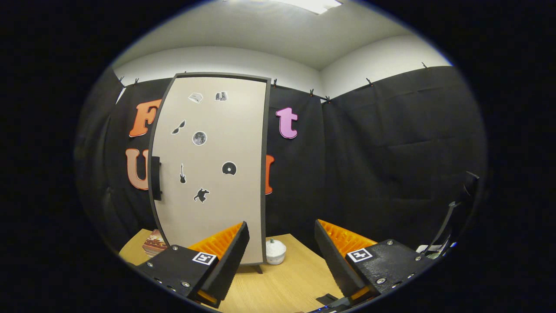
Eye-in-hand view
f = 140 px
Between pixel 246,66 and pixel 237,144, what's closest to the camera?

pixel 237,144

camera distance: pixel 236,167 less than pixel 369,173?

yes

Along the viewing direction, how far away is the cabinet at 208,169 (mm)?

396 mm

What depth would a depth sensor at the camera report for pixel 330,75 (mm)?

1850 mm

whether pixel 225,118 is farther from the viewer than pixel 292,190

no

